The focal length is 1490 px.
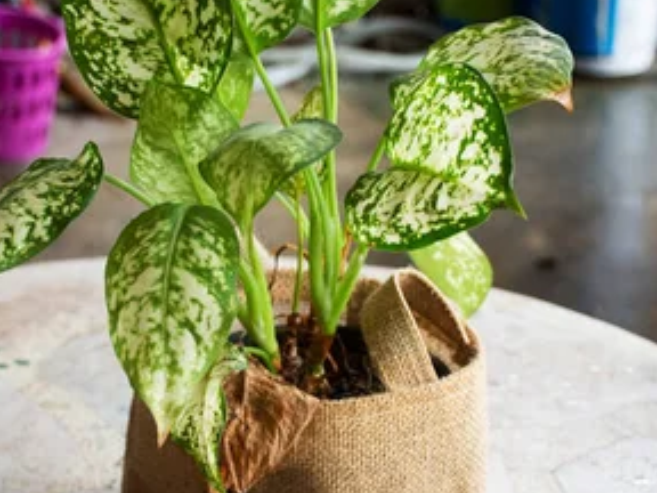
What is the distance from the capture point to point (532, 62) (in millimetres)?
989

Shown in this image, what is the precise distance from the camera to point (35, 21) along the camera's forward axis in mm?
3687

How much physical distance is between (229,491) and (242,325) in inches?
5.0

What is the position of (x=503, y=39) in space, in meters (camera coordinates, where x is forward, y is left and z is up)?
(1.03, -0.12, 0.14)

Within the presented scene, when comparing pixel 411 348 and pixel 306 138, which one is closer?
pixel 306 138

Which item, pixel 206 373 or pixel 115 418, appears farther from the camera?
pixel 115 418

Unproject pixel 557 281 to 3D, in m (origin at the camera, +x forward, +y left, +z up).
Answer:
(3.09, -0.47, -0.07)

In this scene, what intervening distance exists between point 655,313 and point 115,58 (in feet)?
7.04

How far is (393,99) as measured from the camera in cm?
99

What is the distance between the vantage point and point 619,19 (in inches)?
165

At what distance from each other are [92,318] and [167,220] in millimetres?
642

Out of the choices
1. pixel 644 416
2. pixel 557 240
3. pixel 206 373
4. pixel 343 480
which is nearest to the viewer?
pixel 206 373

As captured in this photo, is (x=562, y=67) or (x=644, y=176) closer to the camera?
(x=562, y=67)

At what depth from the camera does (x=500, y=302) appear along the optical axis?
5.21 feet

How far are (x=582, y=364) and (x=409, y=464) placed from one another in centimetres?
47

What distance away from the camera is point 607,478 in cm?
130

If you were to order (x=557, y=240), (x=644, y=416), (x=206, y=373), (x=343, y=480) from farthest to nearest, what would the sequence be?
(x=557, y=240)
(x=644, y=416)
(x=343, y=480)
(x=206, y=373)

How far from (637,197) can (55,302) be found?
220 cm

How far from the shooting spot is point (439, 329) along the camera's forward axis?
1.16m

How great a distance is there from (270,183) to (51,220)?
0.15m

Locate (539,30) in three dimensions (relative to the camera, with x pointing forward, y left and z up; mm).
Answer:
(1024, -144, 147)

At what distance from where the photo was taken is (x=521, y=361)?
58.3 inches

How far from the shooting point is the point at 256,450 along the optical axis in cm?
101
